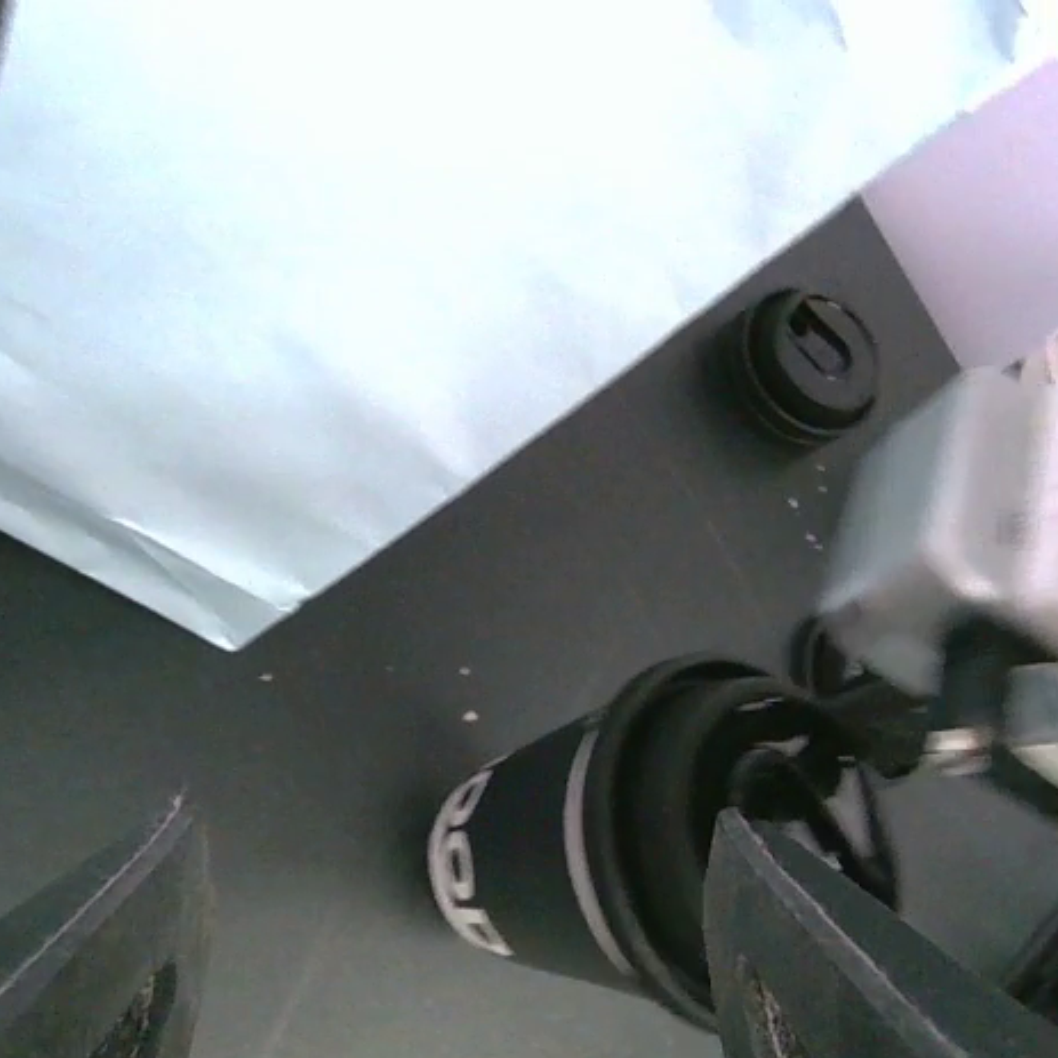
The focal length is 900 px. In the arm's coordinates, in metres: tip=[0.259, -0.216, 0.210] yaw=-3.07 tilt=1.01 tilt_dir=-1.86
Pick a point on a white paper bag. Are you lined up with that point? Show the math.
White paper bag: pixel (293, 257)
Spot straight below the gripper: (116, 948)
Error right in the image ≈ -0.018 m (measured parallel to the ground, though from here the point appears right of the landing spot)
Error up in the image ≈ 0.106 m
Image right, in the arm's axes = (cos(yaw), sin(yaw)) = (cos(-3.07), sin(-3.07)) = (-0.997, -0.072)
Image up, in the arm's axes = (-sin(yaw), cos(yaw)) = (0.072, -0.997)
Move = error right × image right + error up × image up = -0.018 × (-0.997, -0.072) + 0.106 × (0.072, -0.997) = (0.026, -0.104) m
Goal = tip + move = (0.259, -0.216) + (0.026, -0.104) = (0.285, -0.320) m
Distance to move = √(0.026² + (-0.104)²) = 0.107 m
Lined up (within 0.02 m)? 0.107 ≥ 0.02, so no
